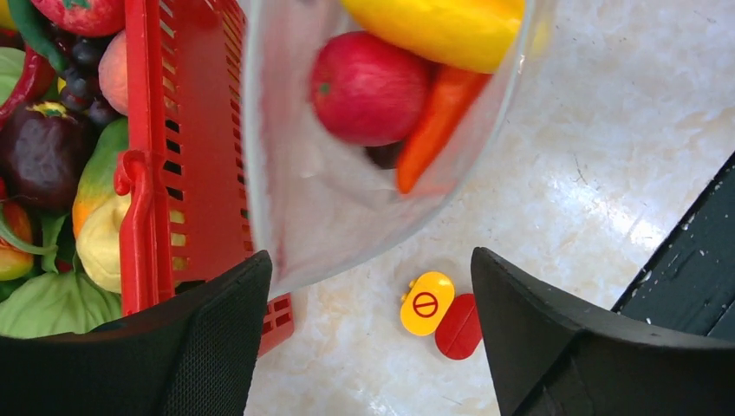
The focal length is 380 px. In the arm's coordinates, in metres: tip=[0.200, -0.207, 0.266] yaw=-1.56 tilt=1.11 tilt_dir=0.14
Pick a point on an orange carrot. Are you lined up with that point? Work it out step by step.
Orange carrot: at (458, 86)
Spot straight below the gripper: (432, 278)
Error right in the picture ≈ 0.035 m
Error up in the picture ≈ 0.105 m
Picture right, in the arm's axes = (cos(yaw), sin(yaw)) = (cos(-1.56), sin(-1.56)) = (0.011, -1.000)
Picture up, in the arm's axes = (-sin(yaw), cos(yaw)) = (1.000, 0.011)
Move = error right × picture right + error up × picture up = 0.035 × (0.011, -1.000) + 0.105 × (1.000, 0.011) = (0.105, -0.034) m
Goal = tip + move = (0.200, -0.207) + (0.105, -0.034) = (0.305, -0.241) m
Distance to move = √(0.105² + (-0.034)²) = 0.110 m
Lined up (within 0.02 m)? 0.110 ≥ 0.02, so no
